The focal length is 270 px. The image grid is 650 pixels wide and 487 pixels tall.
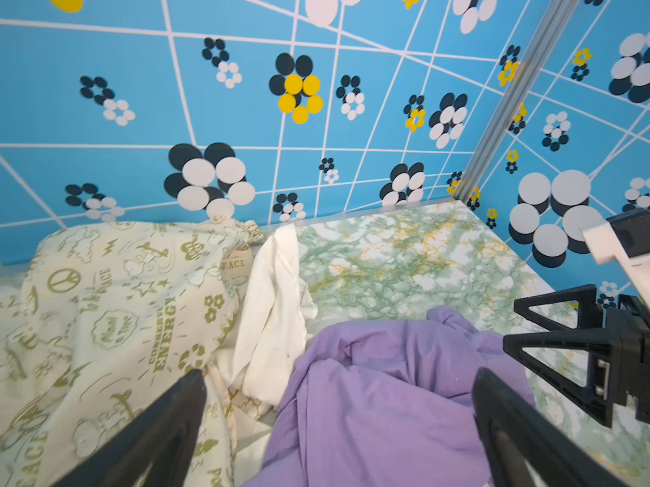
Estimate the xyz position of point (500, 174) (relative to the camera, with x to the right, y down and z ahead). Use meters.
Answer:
(0.504, -0.186, 0.753)

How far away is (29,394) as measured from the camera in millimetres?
290

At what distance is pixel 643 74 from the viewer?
46.8cm

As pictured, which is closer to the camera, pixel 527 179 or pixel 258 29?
pixel 258 29

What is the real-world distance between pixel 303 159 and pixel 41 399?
50.0cm

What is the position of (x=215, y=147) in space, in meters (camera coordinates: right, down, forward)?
(-0.204, -0.171, 0.510)

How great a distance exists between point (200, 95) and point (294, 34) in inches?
7.09

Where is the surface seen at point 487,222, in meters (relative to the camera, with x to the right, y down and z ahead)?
(0.504, -0.062, 0.822)

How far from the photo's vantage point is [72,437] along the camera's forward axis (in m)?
0.244

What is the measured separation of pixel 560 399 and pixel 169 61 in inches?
31.70

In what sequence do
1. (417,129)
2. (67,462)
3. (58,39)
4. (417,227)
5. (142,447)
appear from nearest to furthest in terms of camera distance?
(142,447) < (67,462) < (58,39) < (417,129) < (417,227)

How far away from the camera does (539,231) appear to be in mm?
687

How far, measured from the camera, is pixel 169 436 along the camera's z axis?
0.083m

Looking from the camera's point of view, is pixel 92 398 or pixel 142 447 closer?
pixel 142 447

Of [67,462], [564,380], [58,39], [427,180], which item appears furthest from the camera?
[427,180]

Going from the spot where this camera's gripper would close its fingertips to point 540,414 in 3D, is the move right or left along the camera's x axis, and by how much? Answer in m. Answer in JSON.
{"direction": "right", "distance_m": 0.054}

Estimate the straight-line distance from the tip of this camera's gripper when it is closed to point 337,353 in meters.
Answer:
0.356

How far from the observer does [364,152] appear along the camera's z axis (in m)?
0.641

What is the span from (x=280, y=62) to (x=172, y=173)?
0.898ft

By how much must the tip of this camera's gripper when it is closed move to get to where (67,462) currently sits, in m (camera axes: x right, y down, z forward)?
(-0.211, 0.119, 0.144)

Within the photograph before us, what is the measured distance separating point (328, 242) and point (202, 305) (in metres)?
0.340

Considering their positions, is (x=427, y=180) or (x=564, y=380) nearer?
(x=564, y=380)

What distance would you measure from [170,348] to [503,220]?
0.845 meters

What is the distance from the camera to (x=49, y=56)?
356mm

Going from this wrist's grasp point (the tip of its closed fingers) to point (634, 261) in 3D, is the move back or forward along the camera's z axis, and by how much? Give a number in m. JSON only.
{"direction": "forward", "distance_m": 0.110}

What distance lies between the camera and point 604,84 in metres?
0.520

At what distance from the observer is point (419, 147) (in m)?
0.692
